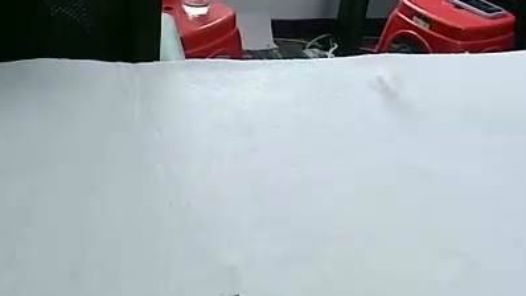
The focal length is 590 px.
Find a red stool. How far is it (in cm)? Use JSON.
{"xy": [423, 16], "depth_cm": 137.9}
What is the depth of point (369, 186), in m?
0.353
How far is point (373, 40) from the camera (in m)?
2.028
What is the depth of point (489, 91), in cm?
46.2
